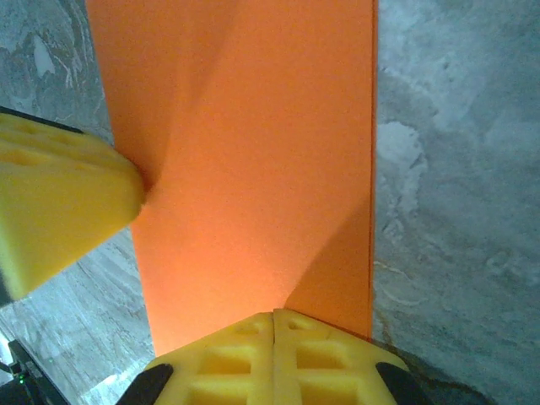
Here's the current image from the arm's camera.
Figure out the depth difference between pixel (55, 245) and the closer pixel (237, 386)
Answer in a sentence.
The extra depth of pixel (55, 245) over pixel (237, 386) is 29 mm.

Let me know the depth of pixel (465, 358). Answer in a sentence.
Judging by eye, pixel (465, 358) is 63 mm from the camera.

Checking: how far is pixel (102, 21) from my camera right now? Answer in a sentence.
Relative to the camera, pixel (102, 21) sits at a depth of 111 mm.

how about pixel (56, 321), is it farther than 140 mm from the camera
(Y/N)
Y

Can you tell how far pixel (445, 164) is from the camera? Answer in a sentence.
The photo places pixel (445, 164) at a depth of 56 mm.

